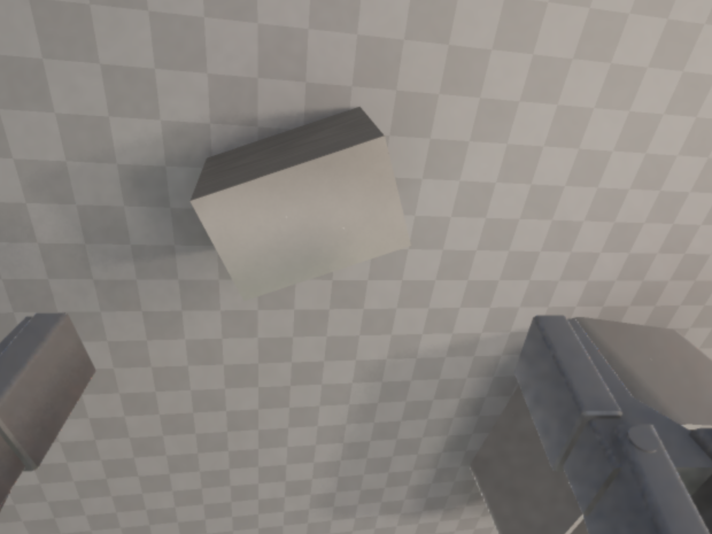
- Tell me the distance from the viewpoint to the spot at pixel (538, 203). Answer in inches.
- 8.5 inches
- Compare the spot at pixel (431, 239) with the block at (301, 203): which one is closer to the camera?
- the block at (301, 203)
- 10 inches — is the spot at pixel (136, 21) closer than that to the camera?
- yes
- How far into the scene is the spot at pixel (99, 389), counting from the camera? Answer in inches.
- 9.1 inches
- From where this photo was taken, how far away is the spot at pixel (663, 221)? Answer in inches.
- 9.3 inches
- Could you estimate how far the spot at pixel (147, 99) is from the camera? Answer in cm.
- 16.3 centimetres
